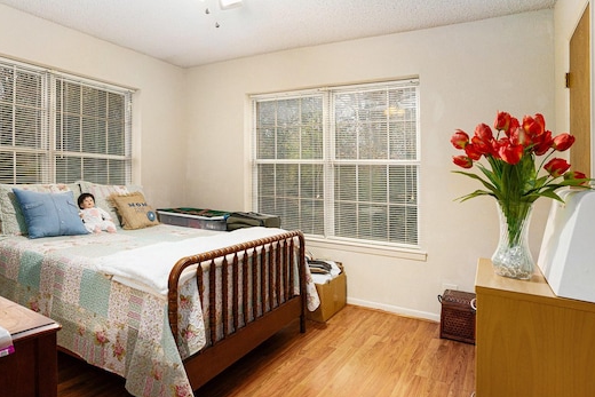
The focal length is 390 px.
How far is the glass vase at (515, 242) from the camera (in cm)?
134.4
